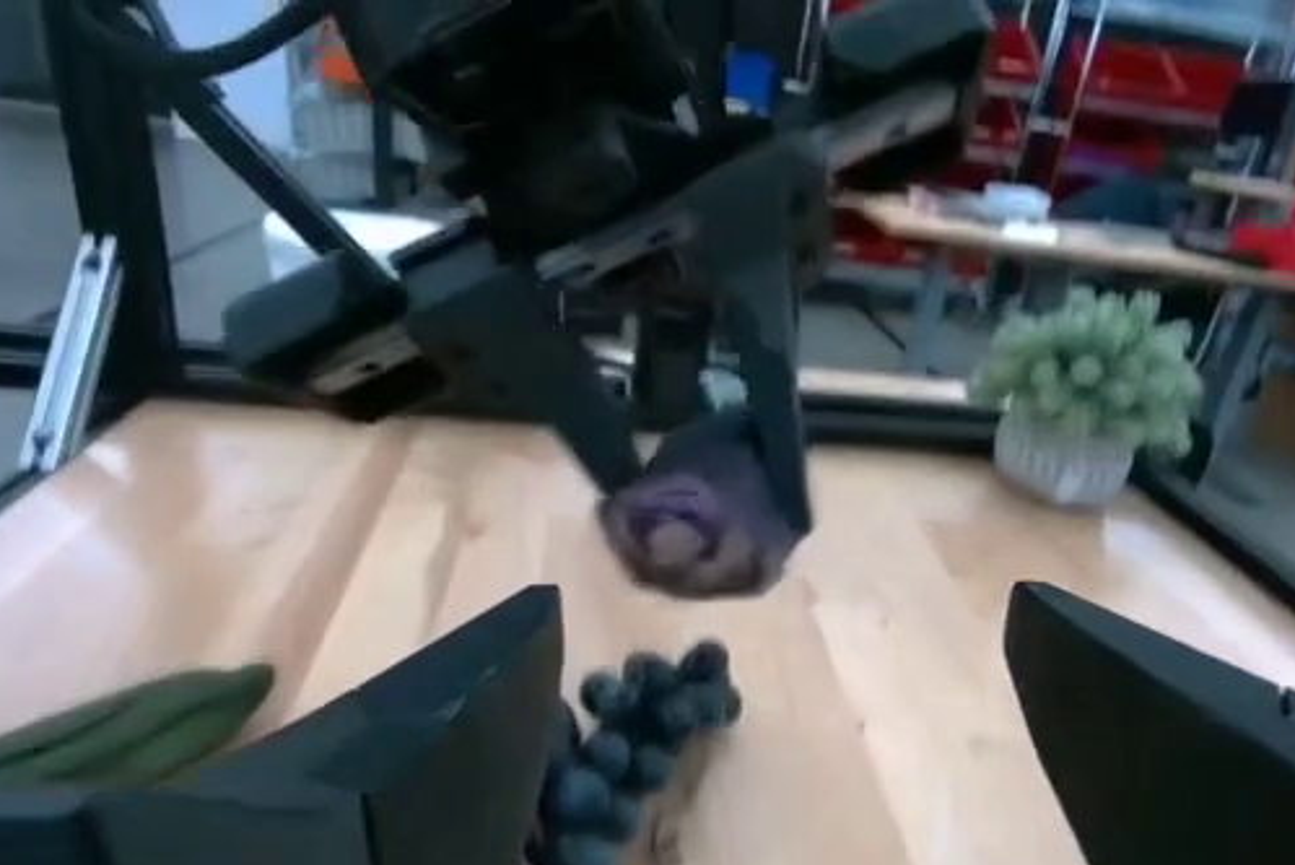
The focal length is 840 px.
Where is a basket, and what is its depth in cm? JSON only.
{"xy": [1065, 468], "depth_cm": 56.3}
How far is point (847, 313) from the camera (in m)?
4.085
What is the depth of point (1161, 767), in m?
0.075
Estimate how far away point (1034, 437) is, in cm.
56.6
